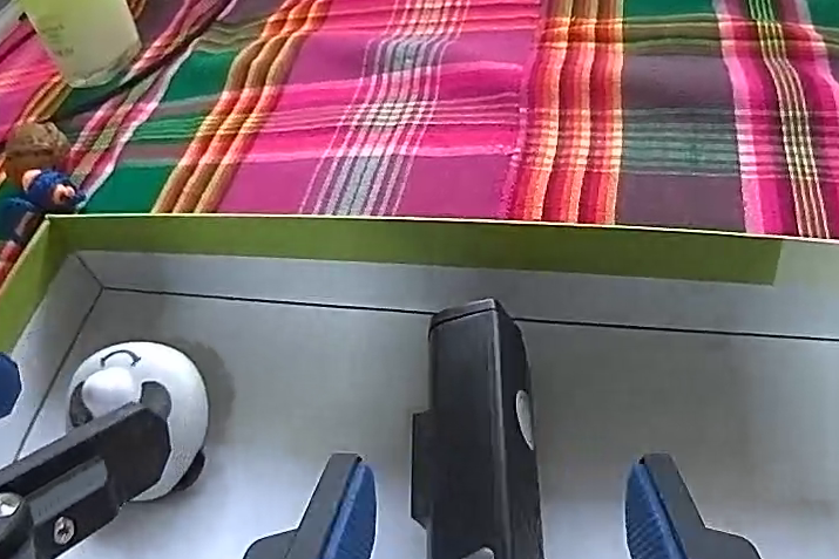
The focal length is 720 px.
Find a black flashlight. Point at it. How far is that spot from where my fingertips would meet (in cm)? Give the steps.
Where the fingertips would meet: at (498, 495), depth ≈ 12.9 cm
Black flashlight: at (482, 476), depth ≈ 12.9 cm
Ahead = object depth - fingertip depth = 12.9 - 12.9 = 0.0 cm
Right of the fingertips ≈ -0.3 cm
Down from the fingertips ≈ -0.4 cm
Distance = √(ahead² + right² + down²) = √(0.0² + (-0.3)² + (-0.4)²) = 0.5 cm
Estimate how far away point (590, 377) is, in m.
0.167
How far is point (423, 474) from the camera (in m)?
0.137
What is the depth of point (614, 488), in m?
0.150
